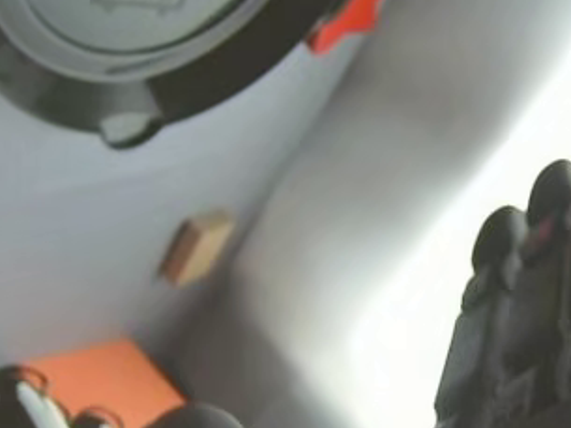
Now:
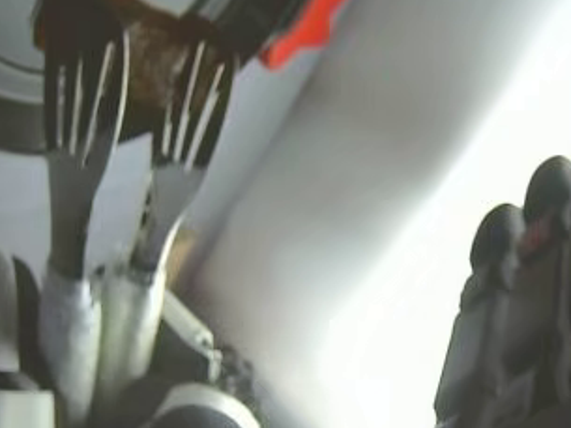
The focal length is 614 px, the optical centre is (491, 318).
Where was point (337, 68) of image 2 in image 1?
[379, 54]
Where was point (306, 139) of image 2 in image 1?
[345, 125]
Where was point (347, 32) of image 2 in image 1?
[390, 19]
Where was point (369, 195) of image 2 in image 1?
[406, 182]
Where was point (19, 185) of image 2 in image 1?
[72, 161]
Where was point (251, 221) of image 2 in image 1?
[289, 206]
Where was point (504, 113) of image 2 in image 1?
[545, 101]
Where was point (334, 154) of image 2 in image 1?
[372, 141]
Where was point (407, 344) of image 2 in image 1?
[438, 333]
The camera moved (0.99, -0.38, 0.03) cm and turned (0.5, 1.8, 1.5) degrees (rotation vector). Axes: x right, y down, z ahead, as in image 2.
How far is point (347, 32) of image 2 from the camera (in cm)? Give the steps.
In image 1: (390, 19)
Lens distortion: small
With the camera's turn undone = (390, 19) rotated by (-0.5, -1.8, -1.5) degrees = (363, 27)
Disparity in x = 363 − 347 = 16 px
Pixels from centre = 363 − 491 = -128 px
Depth = (focal length × move right − pixels from centre × move ahead) / disparity = (614 × 0.99 − (-128) × 0.03) / 16 = (607.86 − (-3.84)) / 16 = 611.7 / 16 = 38.2 cm
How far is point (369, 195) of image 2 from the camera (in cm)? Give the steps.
In image 1: (406, 182)
Lens distortion: small
With the camera's turn undone = (406, 182) rotated by (-0.5, -1.8, -1.5) degrees = (383, 189)
Disparity in x = 383 − 369 = 14 px
Pixels from centre = 383 − 491 = -108 px
Depth = (focal length × move right − pixels from centre × move ahead) / disparity = (614 × 0.99 − (-108) × 0.03) / 14 = (607.86 − (-3.24)) / 14 = 611.1 / 14 = 43.6 cm
